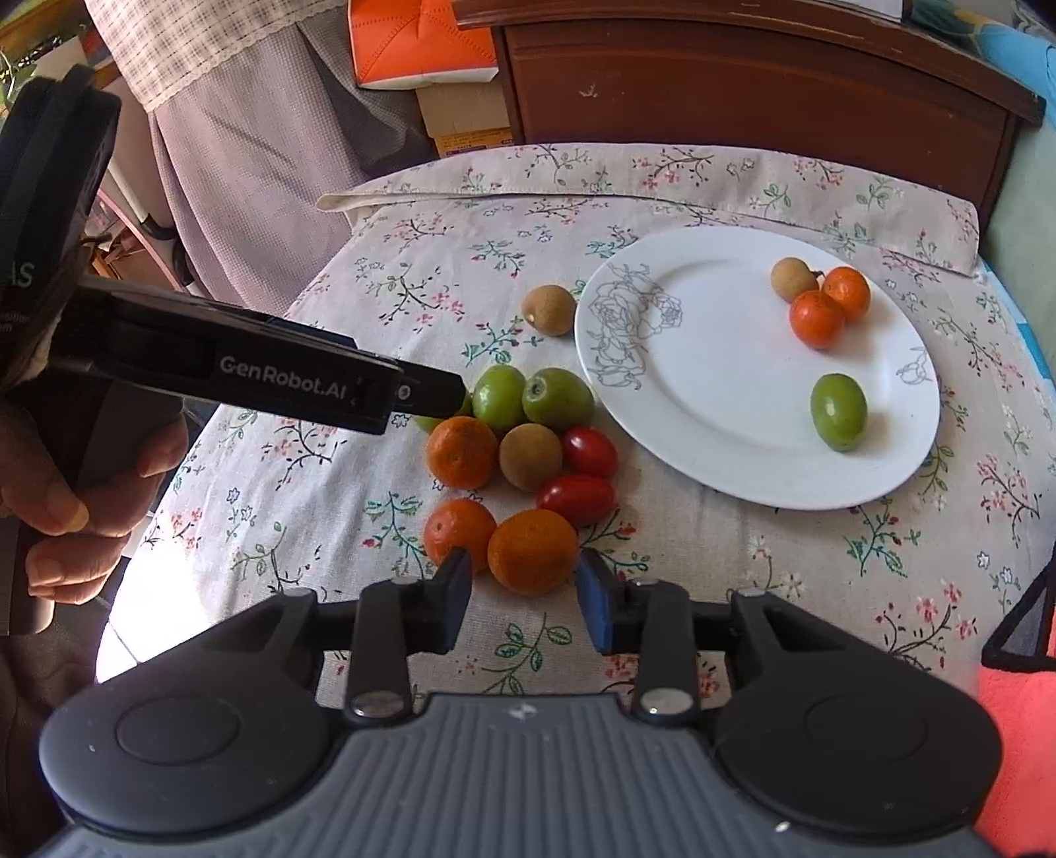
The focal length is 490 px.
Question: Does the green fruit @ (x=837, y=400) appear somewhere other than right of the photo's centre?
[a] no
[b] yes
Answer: [a]

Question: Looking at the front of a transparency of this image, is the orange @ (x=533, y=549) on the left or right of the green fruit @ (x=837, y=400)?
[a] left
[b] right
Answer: [a]

